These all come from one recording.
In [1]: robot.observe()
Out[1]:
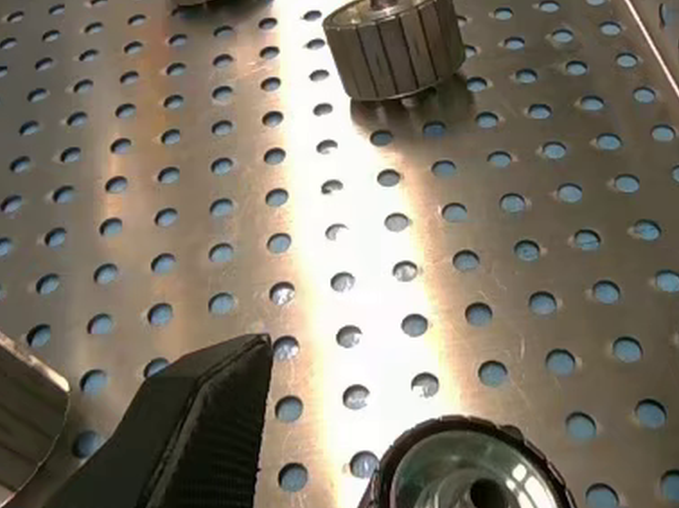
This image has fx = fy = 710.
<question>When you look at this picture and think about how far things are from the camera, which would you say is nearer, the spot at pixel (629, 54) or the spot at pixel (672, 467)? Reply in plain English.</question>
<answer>Between the spot at pixel (629, 54) and the spot at pixel (672, 467), the one closer to the camera is the spot at pixel (672, 467).</answer>
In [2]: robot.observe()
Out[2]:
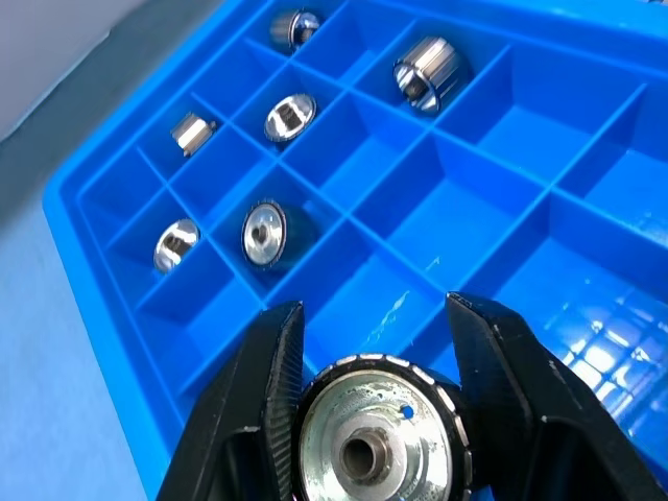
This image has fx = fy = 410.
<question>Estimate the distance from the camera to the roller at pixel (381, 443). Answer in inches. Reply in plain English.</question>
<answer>From where the picture was taken, the roller at pixel (381, 443) is about 3.0 inches away.</answer>
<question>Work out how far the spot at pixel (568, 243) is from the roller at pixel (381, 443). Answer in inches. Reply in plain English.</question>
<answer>The spot at pixel (568, 243) and the roller at pixel (381, 443) are 5.1 inches apart.</answer>
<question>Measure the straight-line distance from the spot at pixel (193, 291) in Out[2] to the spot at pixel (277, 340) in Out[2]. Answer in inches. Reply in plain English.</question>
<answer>The distance separating the spot at pixel (193, 291) in Out[2] and the spot at pixel (277, 340) in Out[2] is roughly 6.0 inches.</answer>
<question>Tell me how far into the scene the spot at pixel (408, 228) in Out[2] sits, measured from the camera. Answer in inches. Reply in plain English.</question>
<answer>The range from the camera to the spot at pixel (408, 228) in Out[2] is 8.1 inches.</answer>
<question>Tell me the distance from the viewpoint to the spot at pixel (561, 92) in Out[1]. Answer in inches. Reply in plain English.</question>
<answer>The spot at pixel (561, 92) in Out[1] sits 8.2 inches from the camera.</answer>
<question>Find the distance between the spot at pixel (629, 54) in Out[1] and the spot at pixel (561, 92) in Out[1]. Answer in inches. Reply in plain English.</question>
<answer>The segment joining the spot at pixel (629, 54) in Out[1] and the spot at pixel (561, 92) in Out[1] has a length of 1.1 inches.</answer>
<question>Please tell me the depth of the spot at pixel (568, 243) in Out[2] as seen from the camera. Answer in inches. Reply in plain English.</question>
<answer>The distance from the camera to the spot at pixel (568, 243) in Out[2] is 6.5 inches.</answer>
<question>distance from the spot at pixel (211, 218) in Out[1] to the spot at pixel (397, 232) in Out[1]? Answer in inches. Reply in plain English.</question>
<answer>The straight-line distance between the spot at pixel (211, 218) in Out[1] and the spot at pixel (397, 232) in Out[1] is 2.1 inches.</answer>
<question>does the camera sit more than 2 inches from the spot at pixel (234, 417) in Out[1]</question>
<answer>yes</answer>
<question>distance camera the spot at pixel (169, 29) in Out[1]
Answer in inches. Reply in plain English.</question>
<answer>The spot at pixel (169, 29) in Out[1] sits 10.2 inches from the camera.</answer>
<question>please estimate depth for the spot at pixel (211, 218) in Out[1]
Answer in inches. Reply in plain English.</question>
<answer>The distance between the lens and the spot at pixel (211, 218) in Out[1] is 8.1 inches.</answer>
